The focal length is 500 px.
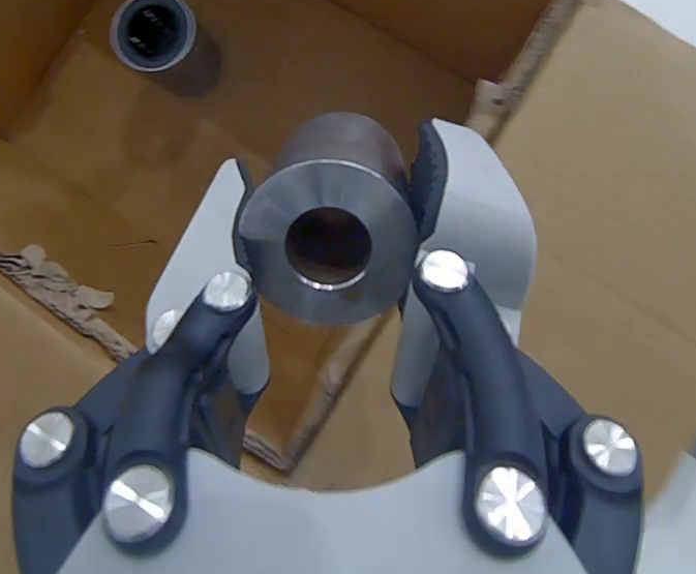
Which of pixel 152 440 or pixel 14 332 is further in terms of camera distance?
pixel 14 332

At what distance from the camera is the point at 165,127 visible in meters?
0.343

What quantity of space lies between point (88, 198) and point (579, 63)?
0.328 m

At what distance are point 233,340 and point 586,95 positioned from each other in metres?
0.169

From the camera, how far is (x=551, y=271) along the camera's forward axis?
7.57 inches

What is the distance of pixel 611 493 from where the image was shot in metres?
0.073

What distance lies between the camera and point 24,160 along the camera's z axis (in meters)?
0.333

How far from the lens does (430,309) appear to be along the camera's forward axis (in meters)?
0.088

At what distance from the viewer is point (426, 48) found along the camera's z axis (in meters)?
0.314

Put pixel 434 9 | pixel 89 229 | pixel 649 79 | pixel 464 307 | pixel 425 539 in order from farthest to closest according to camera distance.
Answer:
pixel 89 229, pixel 434 9, pixel 649 79, pixel 464 307, pixel 425 539

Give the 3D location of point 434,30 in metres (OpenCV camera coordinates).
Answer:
(0.053, -0.158, 0.282)

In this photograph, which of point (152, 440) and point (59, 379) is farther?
point (59, 379)

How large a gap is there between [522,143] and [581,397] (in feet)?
0.328

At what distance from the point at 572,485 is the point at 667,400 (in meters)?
0.151

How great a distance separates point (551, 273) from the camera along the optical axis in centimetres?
19.2

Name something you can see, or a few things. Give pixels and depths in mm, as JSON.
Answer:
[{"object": "metal sleeve", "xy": [372, 219], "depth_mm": 95}, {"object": "metal cylinder", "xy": [331, 249], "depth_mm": 104}]

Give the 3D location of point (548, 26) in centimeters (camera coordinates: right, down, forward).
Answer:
(8.3, -10.5, 18.3)

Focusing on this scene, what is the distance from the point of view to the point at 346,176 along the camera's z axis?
0.305 ft
